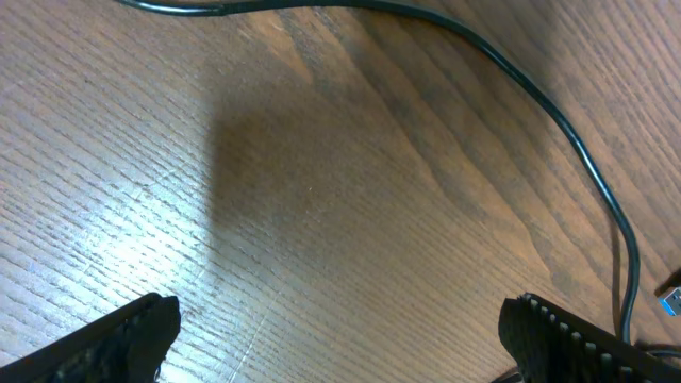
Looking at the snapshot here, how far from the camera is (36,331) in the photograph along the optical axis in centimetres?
13.9

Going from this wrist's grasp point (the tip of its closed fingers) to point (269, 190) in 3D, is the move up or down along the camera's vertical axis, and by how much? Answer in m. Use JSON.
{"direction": "up", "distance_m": 0.034}

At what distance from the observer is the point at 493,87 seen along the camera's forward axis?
0.528 ft

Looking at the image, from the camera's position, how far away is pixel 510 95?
0.16m

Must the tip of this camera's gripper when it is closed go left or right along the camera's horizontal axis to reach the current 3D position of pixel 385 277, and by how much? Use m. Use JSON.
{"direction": "right", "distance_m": 0.021}

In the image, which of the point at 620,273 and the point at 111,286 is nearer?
the point at 111,286

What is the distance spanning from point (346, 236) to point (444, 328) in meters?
0.07

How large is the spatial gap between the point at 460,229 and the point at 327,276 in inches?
2.72

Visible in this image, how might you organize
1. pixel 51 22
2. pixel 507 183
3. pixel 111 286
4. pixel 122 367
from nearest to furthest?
pixel 122 367
pixel 51 22
pixel 111 286
pixel 507 183

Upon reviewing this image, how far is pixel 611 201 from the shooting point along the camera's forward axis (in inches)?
7.31

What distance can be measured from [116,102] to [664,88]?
26.3 centimetres

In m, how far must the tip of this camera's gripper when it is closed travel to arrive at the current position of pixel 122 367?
0.05

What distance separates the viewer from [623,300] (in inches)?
7.96

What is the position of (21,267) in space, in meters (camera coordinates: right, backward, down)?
(-0.125, -0.133, 0.029)

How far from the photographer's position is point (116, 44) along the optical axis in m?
0.13

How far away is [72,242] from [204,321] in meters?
0.06

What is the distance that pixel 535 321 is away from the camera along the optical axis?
85 mm

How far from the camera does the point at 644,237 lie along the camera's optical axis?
0.646ft

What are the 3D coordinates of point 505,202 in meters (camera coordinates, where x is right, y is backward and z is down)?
(0.082, -0.173, 0.005)

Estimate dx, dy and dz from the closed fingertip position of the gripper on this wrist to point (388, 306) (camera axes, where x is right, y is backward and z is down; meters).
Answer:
(0.024, -0.075, 0.023)

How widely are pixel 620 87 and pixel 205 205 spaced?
0.692ft

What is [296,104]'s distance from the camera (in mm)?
144

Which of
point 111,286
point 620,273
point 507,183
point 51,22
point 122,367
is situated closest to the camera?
point 122,367

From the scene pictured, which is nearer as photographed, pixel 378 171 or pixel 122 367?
pixel 122 367

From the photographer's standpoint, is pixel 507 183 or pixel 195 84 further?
pixel 507 183

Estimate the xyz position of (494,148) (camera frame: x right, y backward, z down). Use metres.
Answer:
(0.073, -0.167, -0.021)
